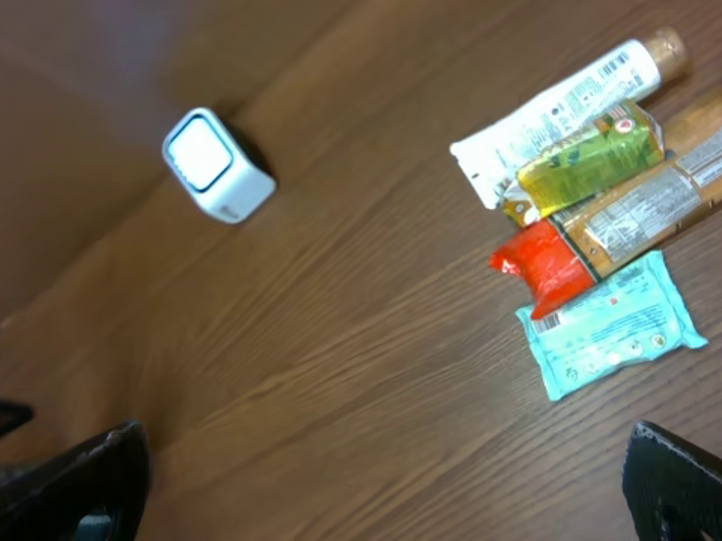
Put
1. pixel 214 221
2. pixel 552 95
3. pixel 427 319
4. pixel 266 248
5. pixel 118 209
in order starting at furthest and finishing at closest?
pixel 118 209 > pixel 214 221 > pixel 266 248 > pixel 427 319 > pixel 552 95

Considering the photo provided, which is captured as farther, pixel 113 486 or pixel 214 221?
pixel 214 221

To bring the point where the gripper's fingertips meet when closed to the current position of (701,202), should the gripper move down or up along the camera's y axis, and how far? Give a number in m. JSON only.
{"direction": "up", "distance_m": 0.088}

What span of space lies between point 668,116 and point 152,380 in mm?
704

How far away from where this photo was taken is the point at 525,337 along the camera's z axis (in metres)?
0.451

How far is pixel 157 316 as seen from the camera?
2.384 ft

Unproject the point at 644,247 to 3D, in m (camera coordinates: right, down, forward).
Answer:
(0.232, -0.019, 0.386)

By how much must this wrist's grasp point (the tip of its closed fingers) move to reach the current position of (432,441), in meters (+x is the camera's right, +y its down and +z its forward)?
(0.067, 0.135, 0.387)

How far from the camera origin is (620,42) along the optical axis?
1.473ft

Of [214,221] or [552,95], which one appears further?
[214,221]

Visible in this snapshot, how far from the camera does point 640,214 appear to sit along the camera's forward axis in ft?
1.242

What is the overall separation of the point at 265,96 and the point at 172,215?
0.747 ft

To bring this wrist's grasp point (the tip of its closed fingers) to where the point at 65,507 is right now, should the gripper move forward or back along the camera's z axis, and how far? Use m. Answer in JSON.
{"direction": "back", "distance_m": 0.022}

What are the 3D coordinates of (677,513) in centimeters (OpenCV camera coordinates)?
(5.2, 4.0, 7.6)

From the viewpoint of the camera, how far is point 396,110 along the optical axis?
0.568 meters

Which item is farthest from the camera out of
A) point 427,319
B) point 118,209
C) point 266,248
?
point 118,209

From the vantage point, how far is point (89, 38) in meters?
0.550

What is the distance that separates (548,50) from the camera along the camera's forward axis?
0.485 meters

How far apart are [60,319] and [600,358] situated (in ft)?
2.775

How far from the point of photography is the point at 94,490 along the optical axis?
79mm

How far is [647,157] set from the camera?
376 millimetres

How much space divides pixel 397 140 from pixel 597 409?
34.9 centimetres

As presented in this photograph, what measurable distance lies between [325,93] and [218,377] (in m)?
0.393

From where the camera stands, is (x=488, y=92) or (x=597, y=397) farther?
(x=488, y=92)

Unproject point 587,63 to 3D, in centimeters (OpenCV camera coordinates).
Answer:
(22.1, -20.2, 46.2)

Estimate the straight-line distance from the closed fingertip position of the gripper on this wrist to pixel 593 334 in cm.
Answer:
36.3

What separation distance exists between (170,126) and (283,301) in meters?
0.309
